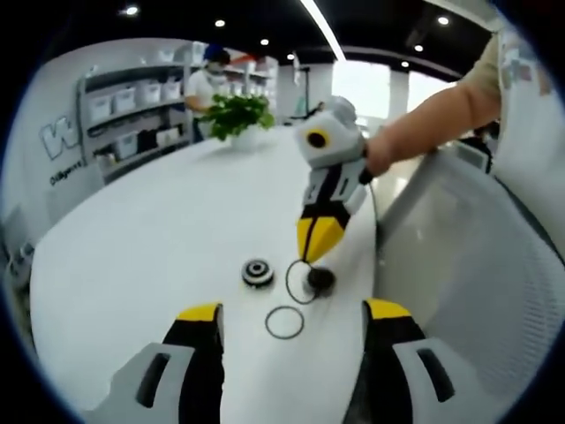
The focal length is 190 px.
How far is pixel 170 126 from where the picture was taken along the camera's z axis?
6.751ft

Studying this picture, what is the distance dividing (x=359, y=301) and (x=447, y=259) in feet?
0.438

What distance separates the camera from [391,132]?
0.253m

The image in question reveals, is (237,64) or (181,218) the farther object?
(237,64)

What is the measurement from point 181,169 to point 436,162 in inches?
33.18

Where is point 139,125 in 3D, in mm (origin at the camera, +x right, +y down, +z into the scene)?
(-1886, -1156, 1608)

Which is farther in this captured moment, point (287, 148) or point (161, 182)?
point (287, 148)

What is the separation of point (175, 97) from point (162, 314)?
2482 mm

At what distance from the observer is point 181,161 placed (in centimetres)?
79.5

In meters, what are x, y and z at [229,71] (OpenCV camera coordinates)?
(-0.988, -2.442, 2.353)

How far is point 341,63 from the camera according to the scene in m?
3.536

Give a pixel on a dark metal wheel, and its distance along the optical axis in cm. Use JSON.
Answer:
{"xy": [320, 280], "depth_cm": 21.9}

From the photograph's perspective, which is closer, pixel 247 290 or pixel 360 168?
pixel 360 168

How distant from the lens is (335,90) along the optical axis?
399.3 centimetres

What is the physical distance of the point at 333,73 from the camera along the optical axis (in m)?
3.776

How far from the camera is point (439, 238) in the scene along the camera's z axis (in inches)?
8.10

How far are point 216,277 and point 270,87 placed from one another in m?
4.539

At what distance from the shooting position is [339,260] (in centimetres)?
27.4
